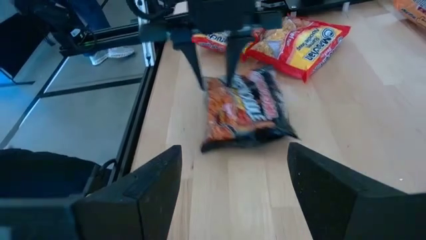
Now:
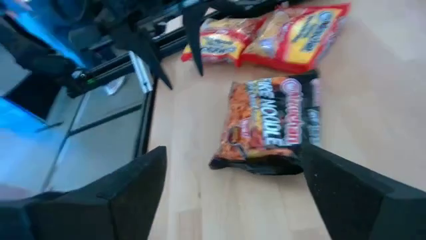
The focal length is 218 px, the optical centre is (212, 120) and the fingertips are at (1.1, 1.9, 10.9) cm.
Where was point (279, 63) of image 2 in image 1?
[281, 64]
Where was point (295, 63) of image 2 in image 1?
[296, 67]
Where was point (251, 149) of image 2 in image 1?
[240, 126]
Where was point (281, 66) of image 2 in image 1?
[283, 67]
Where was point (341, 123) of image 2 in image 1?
[323, 122]
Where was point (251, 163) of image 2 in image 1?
[240, 139]
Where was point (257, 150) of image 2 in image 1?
[245, 127]
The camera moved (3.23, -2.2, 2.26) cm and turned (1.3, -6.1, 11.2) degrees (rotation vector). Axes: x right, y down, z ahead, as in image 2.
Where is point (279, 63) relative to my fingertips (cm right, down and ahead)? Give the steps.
Match in image 1: (281, 64)
Lens distortion: small, but the point shifts too little to triangulate reliably
Depth ≈ 32.0 cm
Right of the camera = (x - centre x) · depth / focal length = (279 - 212) · 32.0 / 218 = 9.8 cm
Down from the camera = (y - centre y) · depth / focal length = (63 - 120) · 32.0 / 218 = -8.4 cm
From the fingertips = (right, down, depth) - fingertips = (9.8, -8.4, 32.0) - (1.1, 1.9, 10.9) = (8.7, -10.3, 21.1) cm
Between the fingers? no
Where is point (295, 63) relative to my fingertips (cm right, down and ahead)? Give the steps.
Match in image 1: (296, 67)
Lens distortion: small
With the camera's turn undone = (296, 67) rotated by (-1.3, 6.1, -11.2) degrees = (311, 52)
Shift in x = 311 - 295 = 16 px
Pixels from centre = 311 - 212 = 99 px
Depth = (focal length · move right - pixels from centre · move ahead) / shift = (218 · 3.23 - 99 · 2.26) / 16 = (704.14 - 223.74) / 16 = 480.4 / 16 = 30.0 cm
Right of the camera = (x - centre x) · depth / focal length = (295 - 212) · 30.0 / 218 = 11.4 cm
Down from the camera = (y - centre y) · depth / focal length = (63 - 120) · 30.0 / 218 = -7.8 cm
From the fingertips = (right, down, depth) - fingertips = (11.4, -7.8, 30.0) - (1.1, 1.9, 10.9) = (10.3, -9.7, 19.1) cm
Between the fingers? no
